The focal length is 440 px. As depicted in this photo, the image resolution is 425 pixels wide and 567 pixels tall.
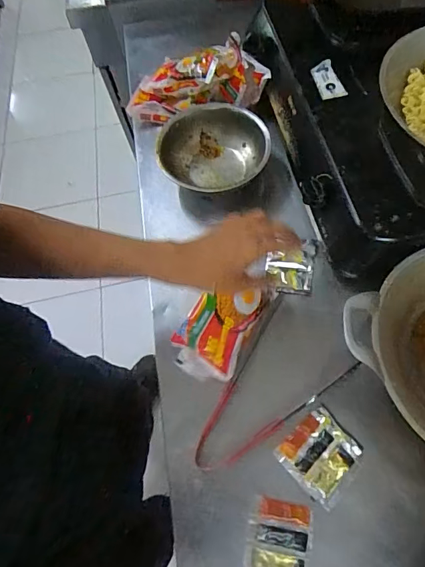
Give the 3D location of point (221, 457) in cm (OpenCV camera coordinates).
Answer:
(1.3, 20.0, 55.3)

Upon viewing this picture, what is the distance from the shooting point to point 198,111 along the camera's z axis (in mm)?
753

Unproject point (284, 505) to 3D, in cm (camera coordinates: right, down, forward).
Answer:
(8.4, 24.7, 53.0)

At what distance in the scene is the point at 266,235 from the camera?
50.6 cm

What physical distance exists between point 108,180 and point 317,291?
1.903m

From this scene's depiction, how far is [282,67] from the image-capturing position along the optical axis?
2.380 ft

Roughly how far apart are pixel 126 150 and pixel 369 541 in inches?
85.54

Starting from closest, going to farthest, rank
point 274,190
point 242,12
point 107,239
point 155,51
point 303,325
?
point 107,239 → point 303,325 → point 274,190 → point 242,12 → point 155,51

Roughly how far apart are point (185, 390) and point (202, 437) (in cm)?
5.9

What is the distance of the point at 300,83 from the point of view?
685 mm

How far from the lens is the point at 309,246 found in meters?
0.657

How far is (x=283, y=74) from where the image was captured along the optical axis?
28.11 inches

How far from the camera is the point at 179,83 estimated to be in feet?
2.508

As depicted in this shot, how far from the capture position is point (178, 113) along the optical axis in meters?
0.769

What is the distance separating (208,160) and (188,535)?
1.780 feet

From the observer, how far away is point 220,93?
79.6 cm

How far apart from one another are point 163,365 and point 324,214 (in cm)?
30.2

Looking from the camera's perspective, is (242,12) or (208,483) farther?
(242,12)

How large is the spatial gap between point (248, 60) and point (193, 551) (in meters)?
0.721

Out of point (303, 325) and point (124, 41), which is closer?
point (303, 325)

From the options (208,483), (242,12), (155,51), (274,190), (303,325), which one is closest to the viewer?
(208,483)

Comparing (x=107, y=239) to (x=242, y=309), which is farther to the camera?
(x=242, y=309)

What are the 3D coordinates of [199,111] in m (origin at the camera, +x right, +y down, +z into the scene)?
(-0.024, -0.307, 0.753)
